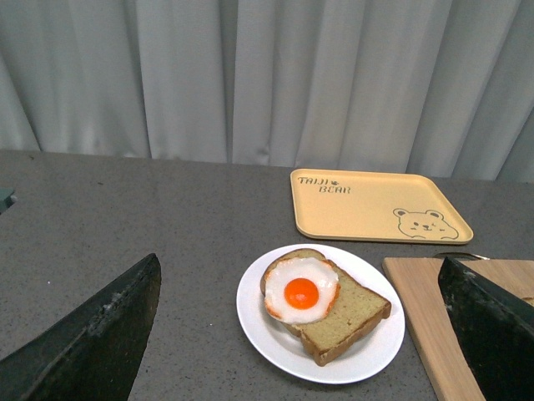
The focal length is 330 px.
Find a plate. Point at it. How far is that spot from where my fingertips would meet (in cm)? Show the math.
Where the fingertips would meet: pixel (295, 275), depth ≈ 10.2 cm
Plate: pixel (370, 354), depth ≈ 35.8 cm
Forward = object depth - fingertip depth = 35.8 - 10.2 = 25.6 cm
Right of the fingertips ≈ 10.3 cm
Down from the fingertips ≈ 13.9 cm
Distance = √(forward² + right² + down²) = √(25.6² + 10.3² + 13.9²) = 30.9 cm
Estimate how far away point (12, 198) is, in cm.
60.4
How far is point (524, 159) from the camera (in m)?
0.757
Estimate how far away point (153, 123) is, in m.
0.717
